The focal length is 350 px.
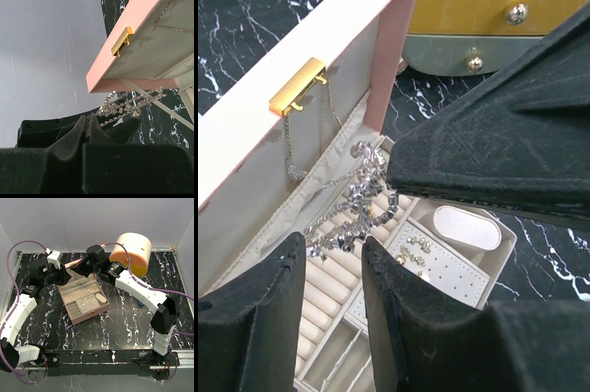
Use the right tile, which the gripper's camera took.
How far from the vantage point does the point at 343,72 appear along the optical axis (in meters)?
0.233

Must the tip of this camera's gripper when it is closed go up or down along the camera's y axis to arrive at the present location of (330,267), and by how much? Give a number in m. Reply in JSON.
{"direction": "down", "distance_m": 0.044}

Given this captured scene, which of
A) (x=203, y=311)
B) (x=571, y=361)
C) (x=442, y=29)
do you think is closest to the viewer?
(x=571, y=361)

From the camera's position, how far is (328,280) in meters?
0.302

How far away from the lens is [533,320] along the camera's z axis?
0.035m

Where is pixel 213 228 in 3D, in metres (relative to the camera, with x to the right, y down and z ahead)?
(-0.101, 0.018, 0.184)

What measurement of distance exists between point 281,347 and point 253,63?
1.360ft

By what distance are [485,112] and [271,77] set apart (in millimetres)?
99

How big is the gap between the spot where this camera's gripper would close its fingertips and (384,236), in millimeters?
186

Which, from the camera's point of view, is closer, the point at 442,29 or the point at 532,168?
the point at 532,168

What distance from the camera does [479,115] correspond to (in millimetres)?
97

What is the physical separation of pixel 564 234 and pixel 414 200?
0.843 feet

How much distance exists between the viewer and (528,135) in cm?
9.3

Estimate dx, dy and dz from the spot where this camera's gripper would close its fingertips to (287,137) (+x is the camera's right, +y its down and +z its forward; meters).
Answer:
(-0.039, -0.055, 0.061)

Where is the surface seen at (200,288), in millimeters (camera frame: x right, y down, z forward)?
(-125, 60, 211)

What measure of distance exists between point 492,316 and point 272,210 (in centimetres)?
24.0

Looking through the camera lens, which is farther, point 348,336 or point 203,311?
point 348,336

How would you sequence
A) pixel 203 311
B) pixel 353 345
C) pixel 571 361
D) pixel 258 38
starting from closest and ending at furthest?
pixel 571 361
pixel 203 311
pixel 353 345
pixel 258 38

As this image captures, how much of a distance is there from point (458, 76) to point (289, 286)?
0.446 m

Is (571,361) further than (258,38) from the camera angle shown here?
No

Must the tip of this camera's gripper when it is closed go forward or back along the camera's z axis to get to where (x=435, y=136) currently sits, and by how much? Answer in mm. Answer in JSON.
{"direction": "back", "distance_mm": 50}

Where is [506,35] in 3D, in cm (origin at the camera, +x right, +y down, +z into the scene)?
(12.6, -18.3, 42.7)

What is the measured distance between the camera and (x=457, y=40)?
16.10 inches

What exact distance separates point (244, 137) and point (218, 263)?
117mm

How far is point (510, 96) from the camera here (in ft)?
0.317

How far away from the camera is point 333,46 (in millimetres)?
164

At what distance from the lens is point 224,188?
17.1 cm
